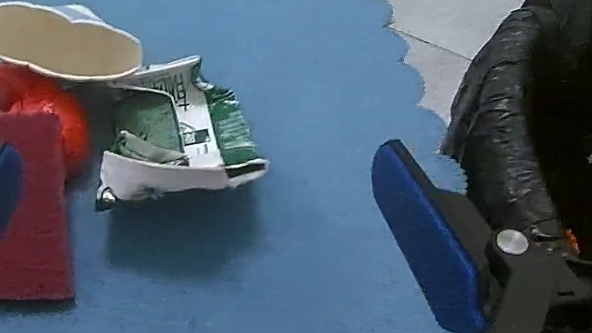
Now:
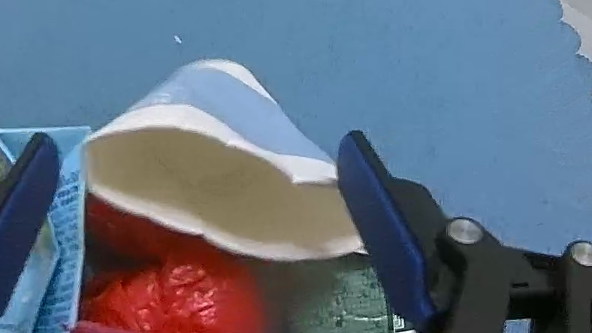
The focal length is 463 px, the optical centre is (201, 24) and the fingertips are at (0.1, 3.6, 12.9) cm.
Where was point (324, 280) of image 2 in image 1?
[134, 113]
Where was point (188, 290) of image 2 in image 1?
[35, 102]
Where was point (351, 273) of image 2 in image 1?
[152, 110]
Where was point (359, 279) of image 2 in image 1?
[157, 113]
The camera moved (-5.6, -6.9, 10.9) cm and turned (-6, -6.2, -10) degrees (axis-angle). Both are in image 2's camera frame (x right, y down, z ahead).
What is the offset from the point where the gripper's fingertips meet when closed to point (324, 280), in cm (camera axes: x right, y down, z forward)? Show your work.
Same point in image 1: (134, 113)
Lens distortion: too large to triangulate
Depth: about 13.5 cm
Right of the camera: about 4.2 cm
Down from the camera: about 8.6 cm
Offset = (right, down, depth) - fingertips = (4.2, 8.6, 13.5) - (0.1, 3.6, 12.9) = (4.1, 5.0, 0.6) cm
If I closed now, would that point be between the fingertips? no
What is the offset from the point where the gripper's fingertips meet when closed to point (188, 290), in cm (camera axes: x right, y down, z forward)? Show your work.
Same point in image 1: (35, 102)
Lens distortion: too large to triangulate
Depth: about 11.2 cm
Right of the camera: about -0.3 cm
Down from the camera: about 7.3 cm
Offset = (right, down, depth) - fingertips = (-0.3, 7.3, 11.2) - (0.1, 3.6, 12.9) = (-0.4, 3.7, -1.7) cm
If I closed now, would that point be between the fingertips? no
